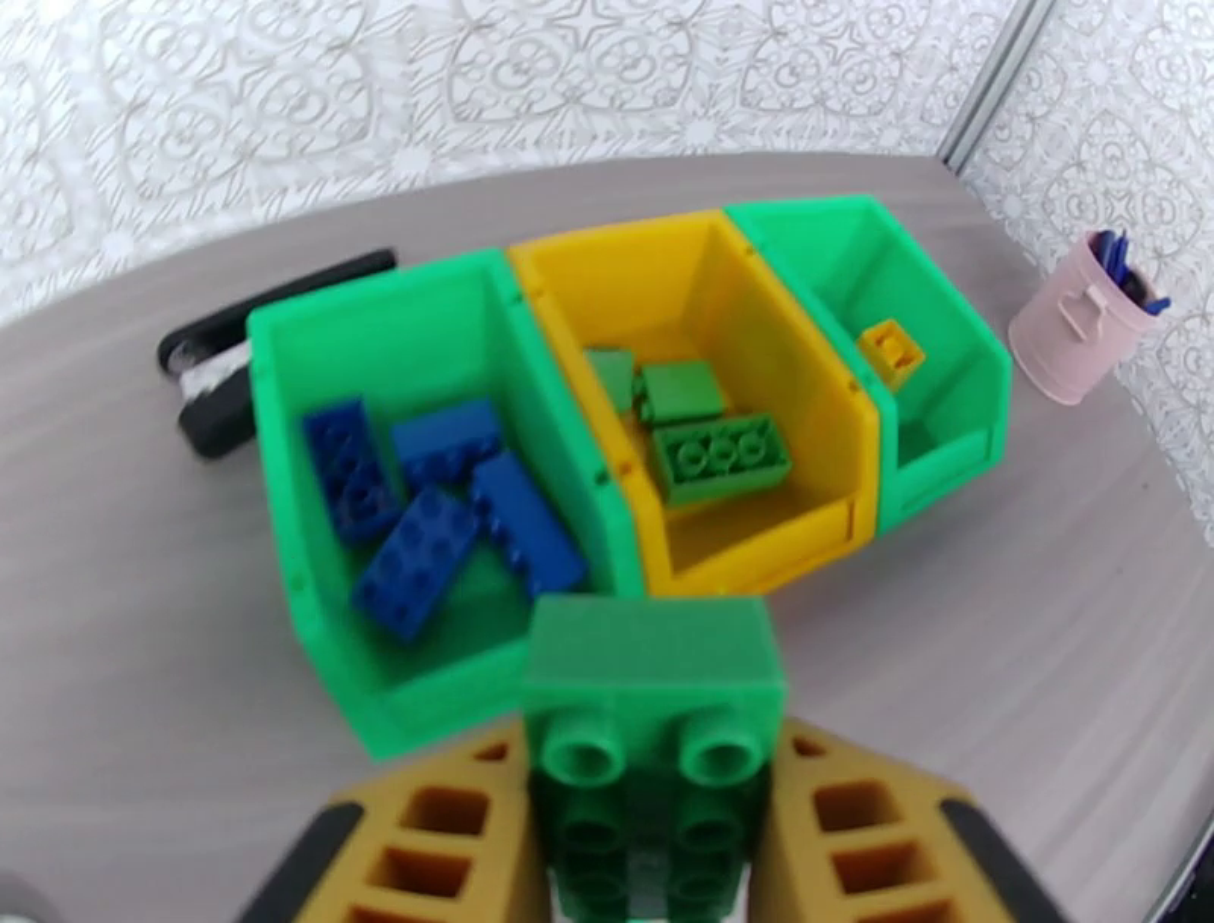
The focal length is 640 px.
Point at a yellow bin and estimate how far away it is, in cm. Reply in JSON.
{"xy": [663, 290], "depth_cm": 34.2}
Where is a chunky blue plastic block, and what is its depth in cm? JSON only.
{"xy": [512, 507], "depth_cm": 25.7}
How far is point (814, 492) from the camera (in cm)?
30.6
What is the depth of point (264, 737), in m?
0.21
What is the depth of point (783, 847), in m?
0.06
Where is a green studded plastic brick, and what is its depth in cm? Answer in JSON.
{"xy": [718, 459], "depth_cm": 30.8}
